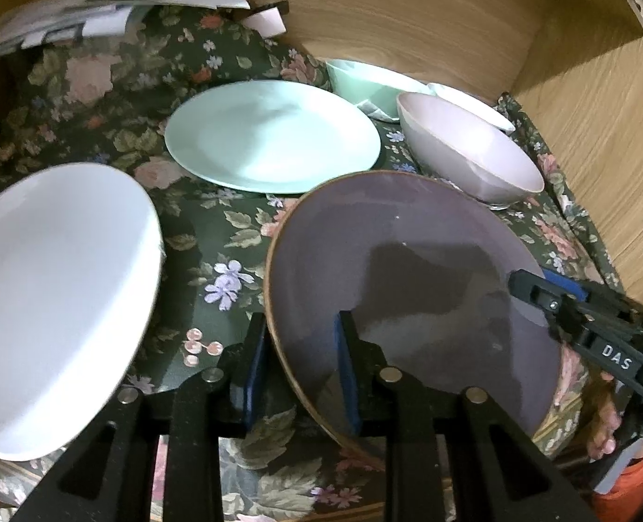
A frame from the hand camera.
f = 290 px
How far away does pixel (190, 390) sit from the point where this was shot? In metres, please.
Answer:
approx. 0.066 metres
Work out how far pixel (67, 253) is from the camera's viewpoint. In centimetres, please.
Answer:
approx. 12.1 centimetres
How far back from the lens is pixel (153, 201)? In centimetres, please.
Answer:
approx. 16.0 centimetres
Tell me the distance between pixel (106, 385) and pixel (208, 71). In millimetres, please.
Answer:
approx. 281 millimetres
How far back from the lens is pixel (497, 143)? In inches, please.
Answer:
approx. 10.0 inches
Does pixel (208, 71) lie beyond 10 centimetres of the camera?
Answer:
yes
